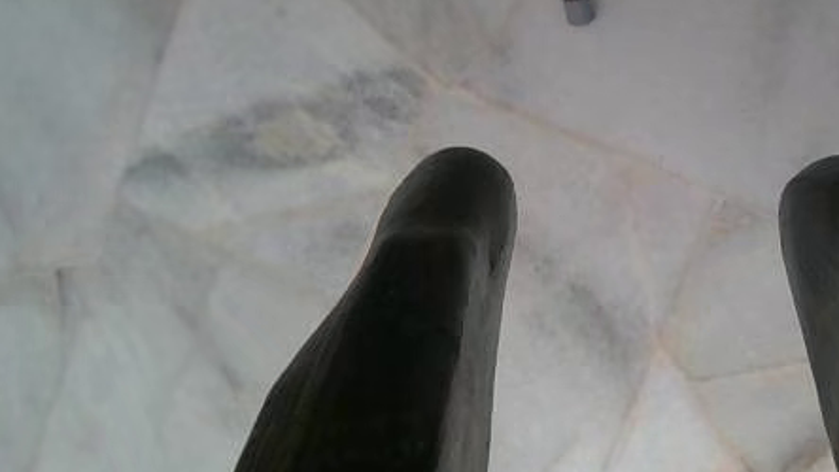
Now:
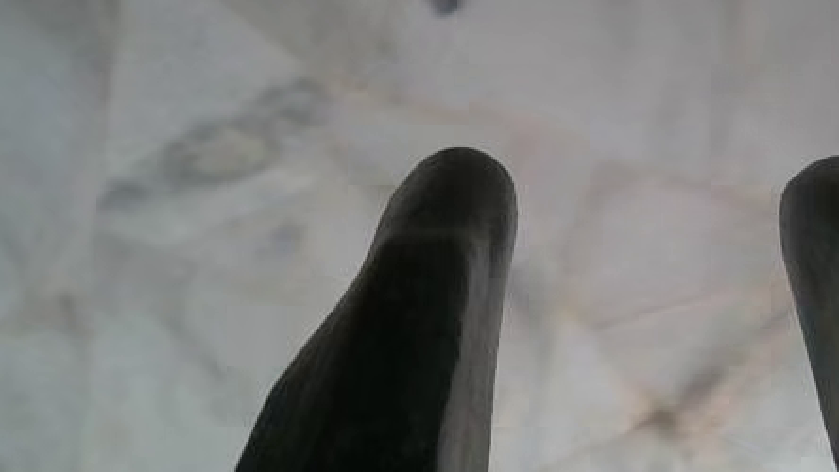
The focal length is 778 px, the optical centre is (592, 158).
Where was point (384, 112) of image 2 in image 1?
[487, 116]
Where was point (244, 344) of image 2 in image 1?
[271, 349]
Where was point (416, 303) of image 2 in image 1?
on the gripper
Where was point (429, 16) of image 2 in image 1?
[557, 24]
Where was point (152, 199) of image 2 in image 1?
[191, 174]
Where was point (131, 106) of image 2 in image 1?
[186, 71]
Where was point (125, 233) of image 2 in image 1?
[151, 207]
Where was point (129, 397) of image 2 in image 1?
[116, 392]
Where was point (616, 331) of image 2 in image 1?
[718, 385]
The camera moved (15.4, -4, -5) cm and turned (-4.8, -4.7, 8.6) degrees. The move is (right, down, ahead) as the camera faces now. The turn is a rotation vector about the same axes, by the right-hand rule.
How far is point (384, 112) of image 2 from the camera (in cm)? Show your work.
Match in image 1: (487, 116)
Lens distortion: small
Corrected for the turn = (487, 116) rotated by (4.8, 4.7, -8.6) degrees = (541, 62)
Shift in x = 541 - 384 = 157 px
Pixels from centre = 541 - 592 = -51 px
Depth = (focal length · move right - pixels from centre · move ahead) / shift = (778 · 15.4 - (-51) · (-5)) / 157 = (11981.2 - 255) / 157 = 11726.2 / 157 = 74.7 cm
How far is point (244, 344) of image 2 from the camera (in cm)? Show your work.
Match in image 1: (271, 349)
Lens distortion: small
Corrected for the turn = (271, 349) rotated by (4.8, 4.7, -8.6) degrees = (374, 316)
Shift in x = 374 - 244 = 130 px
Pixels from centre = 374 - 592 = -218 px
Depth = (focal length · move right - pixels from centre · move ahead) / shift = (778 · 15.4 - (-218) · (-5)) / 130 = (11981.2 - 1090) / 130 = 10891.2 / 130 = 83.8 cm
